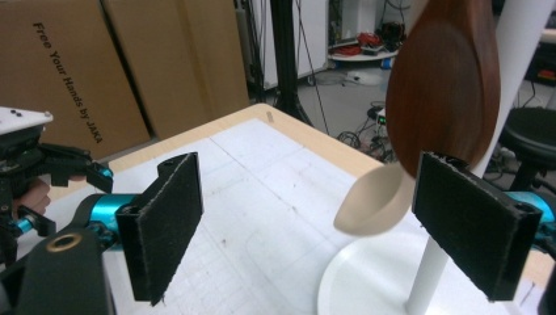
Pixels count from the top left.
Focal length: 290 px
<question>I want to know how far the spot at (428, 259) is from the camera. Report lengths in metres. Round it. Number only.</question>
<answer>0.25</answer>
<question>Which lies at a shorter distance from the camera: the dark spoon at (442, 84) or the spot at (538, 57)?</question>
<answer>dark spoon at (442, 84)</answer>
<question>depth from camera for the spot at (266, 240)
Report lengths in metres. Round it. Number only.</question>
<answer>0.41</answer>
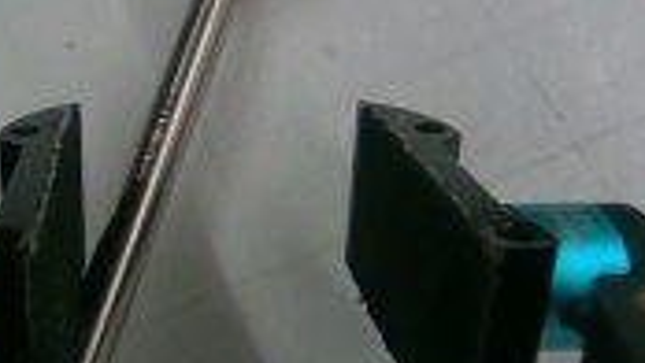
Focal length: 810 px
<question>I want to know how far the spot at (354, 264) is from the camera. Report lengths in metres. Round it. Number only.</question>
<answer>0.11</answer>
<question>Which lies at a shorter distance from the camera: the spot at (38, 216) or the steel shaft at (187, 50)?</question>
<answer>spot at (38, 216)</answer>
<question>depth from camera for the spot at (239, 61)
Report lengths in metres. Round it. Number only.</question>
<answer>0.13</answer>
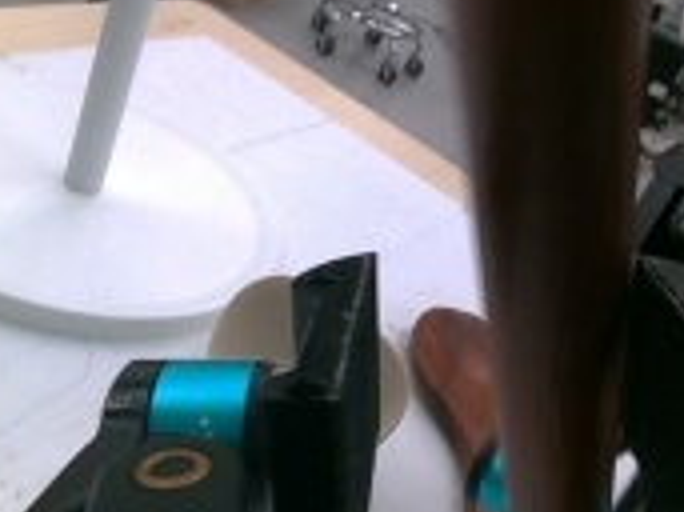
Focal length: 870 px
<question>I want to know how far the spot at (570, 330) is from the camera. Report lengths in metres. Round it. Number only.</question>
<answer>0.10</answer>
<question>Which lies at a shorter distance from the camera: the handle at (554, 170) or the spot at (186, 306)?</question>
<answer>handle at (554, 170)</answer>
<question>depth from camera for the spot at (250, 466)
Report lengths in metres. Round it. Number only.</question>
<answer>0.08</answer>
